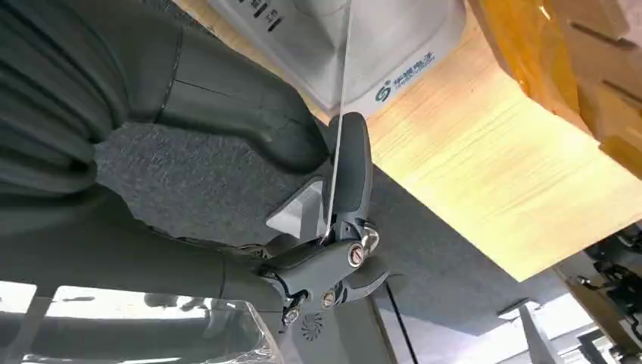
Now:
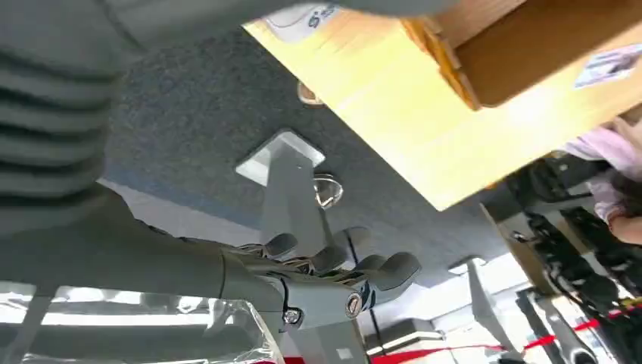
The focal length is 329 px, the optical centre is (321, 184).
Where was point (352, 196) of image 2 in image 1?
[390, 244]
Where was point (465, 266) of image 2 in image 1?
[516, 310]
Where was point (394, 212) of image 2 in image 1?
[435, 257]
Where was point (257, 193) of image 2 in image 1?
[288, 245]
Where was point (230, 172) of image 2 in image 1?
[261, 225]
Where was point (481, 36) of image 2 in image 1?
out of view
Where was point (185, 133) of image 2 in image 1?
[214, 188]
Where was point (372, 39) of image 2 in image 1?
[454, 94]
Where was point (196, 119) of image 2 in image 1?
[225, 174]
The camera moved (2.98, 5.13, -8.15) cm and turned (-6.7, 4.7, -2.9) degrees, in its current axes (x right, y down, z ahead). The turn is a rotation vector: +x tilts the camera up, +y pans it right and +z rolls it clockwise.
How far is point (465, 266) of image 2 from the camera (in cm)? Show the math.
Match in image 1: (516, 310)
Lens distortion: small
Corrected for the turn = (516, 310) rotated by (6.7, -4.7, 2.9) degrees = (470, 272)
Disparity in y = 272 - 266 = 6 px, too small to triangulate
Estimated depth ≈ 350.7 cm
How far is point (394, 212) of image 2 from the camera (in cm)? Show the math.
Match in image 1: (435, 257)
Lens distortion: small
Corrected for the turn = (435, 257) rotated by (6.7, -4.7, 2.9) degrees = (401, 221)
Disparity in y = 221 - 212 = 9 px, too small to triangulate
Estimated depth ≈ 219.3 cm
